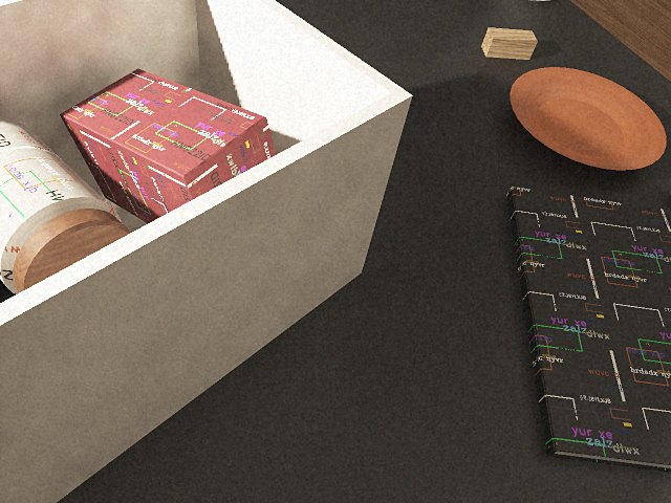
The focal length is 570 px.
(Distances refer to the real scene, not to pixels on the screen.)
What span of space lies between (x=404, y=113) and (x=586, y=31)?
547 millimetres

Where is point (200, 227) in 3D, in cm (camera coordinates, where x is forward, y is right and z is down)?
(25.1, -6.0, -1.0)

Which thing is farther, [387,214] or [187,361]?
[387,214]

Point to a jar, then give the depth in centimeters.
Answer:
(45, 211), 28.2 centimeters

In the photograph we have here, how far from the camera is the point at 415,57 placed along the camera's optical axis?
64.9 cm

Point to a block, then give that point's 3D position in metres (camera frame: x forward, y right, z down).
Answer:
(509, 43), at (0.658, 0.201, -0.241)

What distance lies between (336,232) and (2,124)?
0.205 meters

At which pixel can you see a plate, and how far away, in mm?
(588, 118), 613 mm

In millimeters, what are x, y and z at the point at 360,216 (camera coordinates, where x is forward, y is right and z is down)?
(374, 16, -23)

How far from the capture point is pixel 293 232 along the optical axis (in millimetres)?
318

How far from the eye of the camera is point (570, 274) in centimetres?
46.2

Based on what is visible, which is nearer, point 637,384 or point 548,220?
point 637,384

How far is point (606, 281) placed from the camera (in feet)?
1.516

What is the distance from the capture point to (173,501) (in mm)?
329

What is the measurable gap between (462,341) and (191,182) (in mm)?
235

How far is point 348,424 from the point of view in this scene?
0.371 metres

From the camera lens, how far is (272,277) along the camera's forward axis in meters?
0.336

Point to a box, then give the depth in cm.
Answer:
(164, 143), 31.7 cm

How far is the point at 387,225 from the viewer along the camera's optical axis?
48.4 cm

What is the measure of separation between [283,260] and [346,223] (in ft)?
0.179

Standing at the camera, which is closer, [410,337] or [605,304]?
[410,337]
